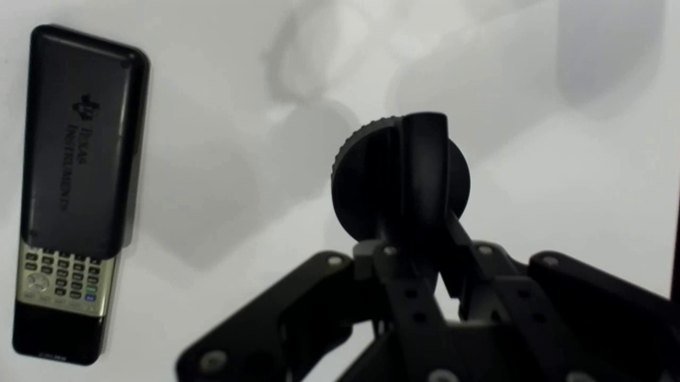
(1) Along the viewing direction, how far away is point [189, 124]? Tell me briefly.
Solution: It's 0.345 m away.
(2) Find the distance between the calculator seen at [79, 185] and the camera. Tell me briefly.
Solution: It's roughly 0.340 m from the lens.
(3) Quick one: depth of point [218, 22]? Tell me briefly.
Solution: 0.317 m or so.
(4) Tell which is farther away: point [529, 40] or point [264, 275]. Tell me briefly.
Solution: Probably point [264, 275].
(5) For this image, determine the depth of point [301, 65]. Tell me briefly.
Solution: 0.335 m from the camera.
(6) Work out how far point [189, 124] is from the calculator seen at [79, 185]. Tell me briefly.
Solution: 0.108 m
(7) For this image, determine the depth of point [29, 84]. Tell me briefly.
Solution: Maybe 0.312 m.
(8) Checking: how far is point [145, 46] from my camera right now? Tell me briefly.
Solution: Close to 0.320 m.
